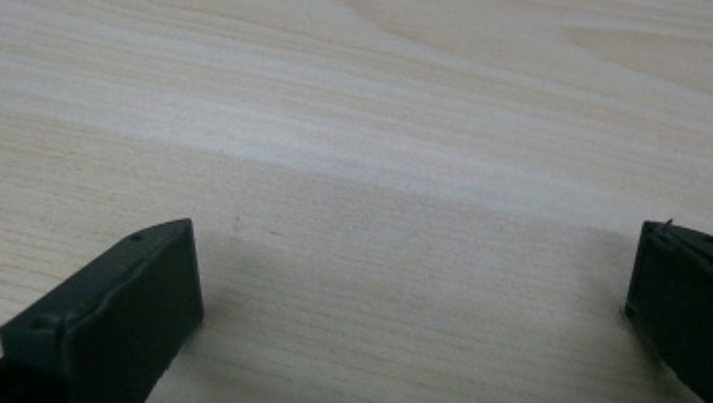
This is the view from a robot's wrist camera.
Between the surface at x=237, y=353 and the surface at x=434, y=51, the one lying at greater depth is the surface at x=434, y=51.
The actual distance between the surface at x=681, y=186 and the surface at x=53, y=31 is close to 185 millimetres.
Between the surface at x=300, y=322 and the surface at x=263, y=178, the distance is 38 millimetres.
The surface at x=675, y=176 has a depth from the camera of 109 millimetres.
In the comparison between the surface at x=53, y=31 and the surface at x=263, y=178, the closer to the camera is the surface at x=263, y=178.
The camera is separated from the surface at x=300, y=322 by 96 millimetres.
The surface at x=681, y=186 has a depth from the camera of 108 millimetres.
